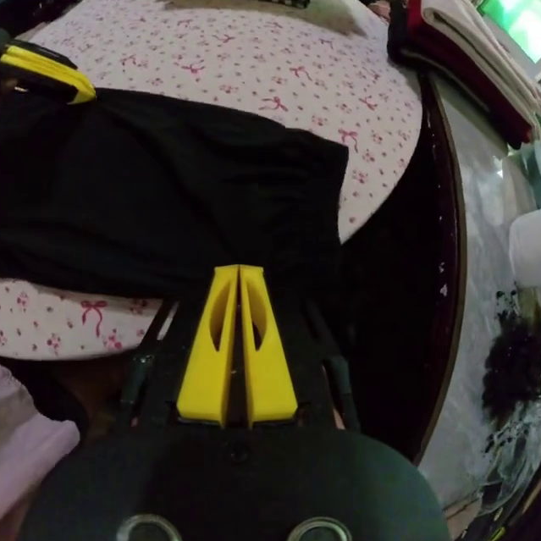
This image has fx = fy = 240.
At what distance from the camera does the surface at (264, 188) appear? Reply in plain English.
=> That's 25.7 cm.
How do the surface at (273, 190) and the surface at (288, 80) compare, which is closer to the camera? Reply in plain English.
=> The surface at (273, 190), by the look of it.
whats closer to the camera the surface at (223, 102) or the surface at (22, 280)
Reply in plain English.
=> Pretty sure it's the surface at (22, 280).
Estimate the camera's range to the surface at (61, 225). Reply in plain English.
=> 20.2 cm or so.
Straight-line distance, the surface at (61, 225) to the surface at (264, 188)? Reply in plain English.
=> It's about 24.2 cm.
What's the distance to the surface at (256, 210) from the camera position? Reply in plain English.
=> That's 25.2 cm.
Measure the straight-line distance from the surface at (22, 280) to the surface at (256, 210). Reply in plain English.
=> Somewhere around 30.6 cm.
